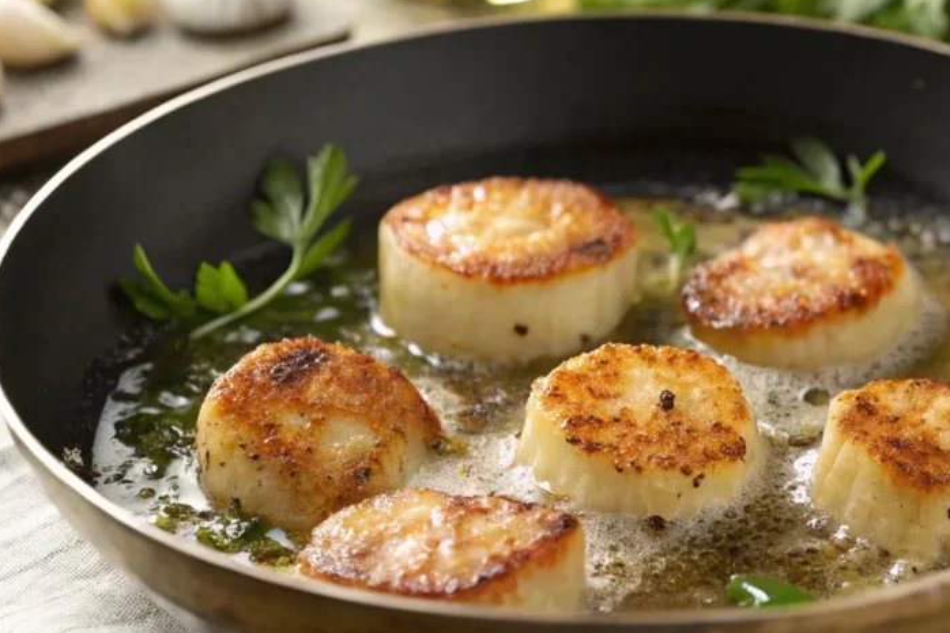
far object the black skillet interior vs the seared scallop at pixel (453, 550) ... The black skillet interior.
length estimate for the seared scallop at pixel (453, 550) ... 4.5 cm.
